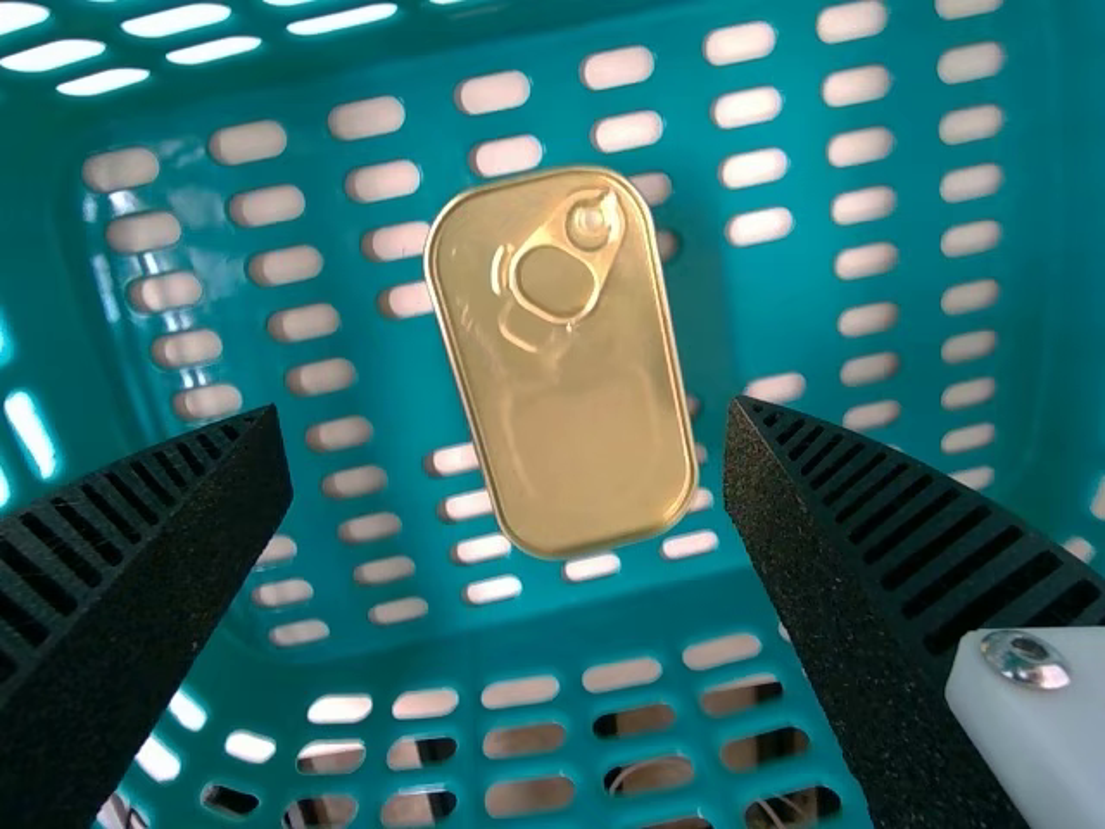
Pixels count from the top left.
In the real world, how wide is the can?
55 mm

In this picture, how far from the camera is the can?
167 mm

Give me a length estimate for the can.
97 mm

